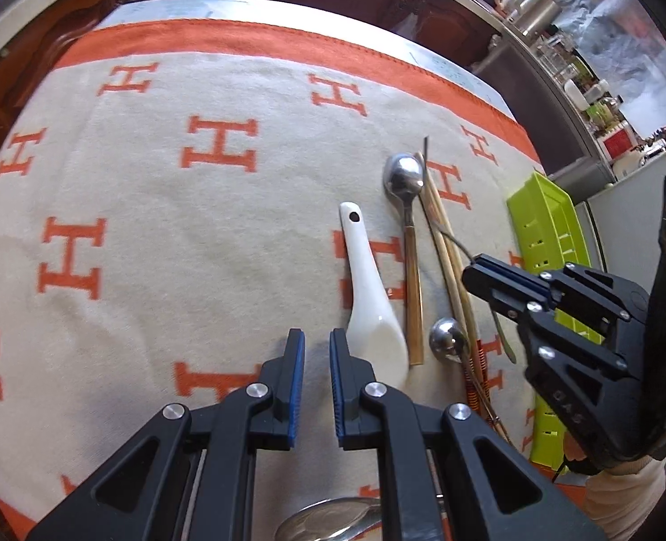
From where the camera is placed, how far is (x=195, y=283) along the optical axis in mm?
122

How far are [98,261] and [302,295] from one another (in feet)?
0.368

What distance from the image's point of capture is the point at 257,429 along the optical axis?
68 millimetres

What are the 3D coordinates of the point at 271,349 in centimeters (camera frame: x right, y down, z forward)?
(-2.9, 3.8, 12.8)

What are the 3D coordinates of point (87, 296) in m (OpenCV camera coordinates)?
(-0.123, 0.014, 0.097)

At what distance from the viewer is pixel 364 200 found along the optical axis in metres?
0.171

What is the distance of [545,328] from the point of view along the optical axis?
0.100 metres

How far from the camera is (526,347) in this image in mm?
104

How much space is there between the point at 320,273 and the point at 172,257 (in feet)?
0.256

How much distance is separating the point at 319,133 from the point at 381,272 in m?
0.103

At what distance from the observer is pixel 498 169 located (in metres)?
0.258

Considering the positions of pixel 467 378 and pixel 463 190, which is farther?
pixel 463 190

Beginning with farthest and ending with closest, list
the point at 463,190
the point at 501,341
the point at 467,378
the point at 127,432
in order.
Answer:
the point at 463,190 > the point at 501,341 > the point at 467,378 > the point at 127,432

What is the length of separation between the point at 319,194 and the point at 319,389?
109 millimetres

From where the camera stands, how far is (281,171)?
0.155 meters

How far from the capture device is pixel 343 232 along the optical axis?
15.9 cm

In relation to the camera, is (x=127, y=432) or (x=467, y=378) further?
(x=467, y=378)

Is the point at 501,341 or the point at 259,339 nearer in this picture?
the point at 259,339

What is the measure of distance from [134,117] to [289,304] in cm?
16.2

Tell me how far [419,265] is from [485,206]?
11.4 cm

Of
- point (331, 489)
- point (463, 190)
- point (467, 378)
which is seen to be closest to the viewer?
point (331, 489)

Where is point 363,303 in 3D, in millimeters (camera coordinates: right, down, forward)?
(16, 17, 140)

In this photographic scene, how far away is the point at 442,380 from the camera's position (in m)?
0.159
